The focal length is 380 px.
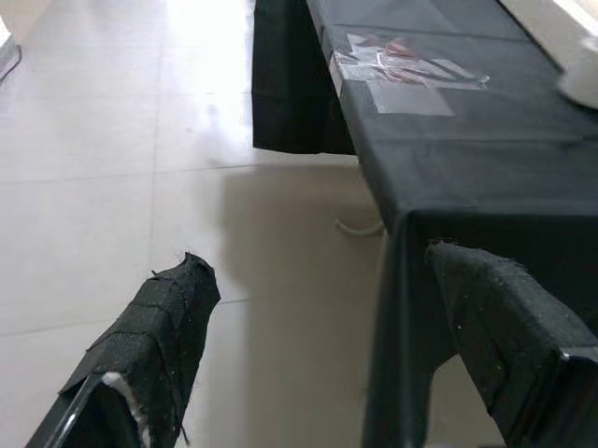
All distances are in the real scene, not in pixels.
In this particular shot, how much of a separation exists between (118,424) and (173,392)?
0.043 feet

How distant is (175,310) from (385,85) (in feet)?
1.022

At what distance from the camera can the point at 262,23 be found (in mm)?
816

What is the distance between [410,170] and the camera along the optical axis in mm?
249

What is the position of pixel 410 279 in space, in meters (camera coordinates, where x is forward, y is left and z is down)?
(0.224, -0.065, 0.033)

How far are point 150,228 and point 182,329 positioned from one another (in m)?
1.117

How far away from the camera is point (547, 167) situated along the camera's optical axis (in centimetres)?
25.9

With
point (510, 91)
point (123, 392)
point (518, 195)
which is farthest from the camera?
point (510, 91)

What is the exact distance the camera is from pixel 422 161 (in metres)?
0.257

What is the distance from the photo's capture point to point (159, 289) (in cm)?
8.1

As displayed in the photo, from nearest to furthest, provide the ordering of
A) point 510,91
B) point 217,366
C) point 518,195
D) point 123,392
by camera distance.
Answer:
point 123,392
point 518,195
point 510,91
point 217,366

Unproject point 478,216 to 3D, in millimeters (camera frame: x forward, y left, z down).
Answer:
(205, -97, -4)

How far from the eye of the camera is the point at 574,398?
60 mm

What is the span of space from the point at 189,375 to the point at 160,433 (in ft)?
0.044

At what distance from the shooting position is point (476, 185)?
0.785 ft

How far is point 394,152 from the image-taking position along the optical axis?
10.35 inches

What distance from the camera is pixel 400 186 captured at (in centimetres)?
23.7

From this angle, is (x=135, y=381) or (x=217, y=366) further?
(x=217, y=366)

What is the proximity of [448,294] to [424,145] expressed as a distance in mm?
196

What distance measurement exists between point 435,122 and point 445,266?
0.228 m

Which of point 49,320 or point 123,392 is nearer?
point 123,392

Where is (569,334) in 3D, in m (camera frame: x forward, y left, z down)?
(0.062, -0.044, 0.018)

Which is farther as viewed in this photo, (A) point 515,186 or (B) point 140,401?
(A) point 515,186
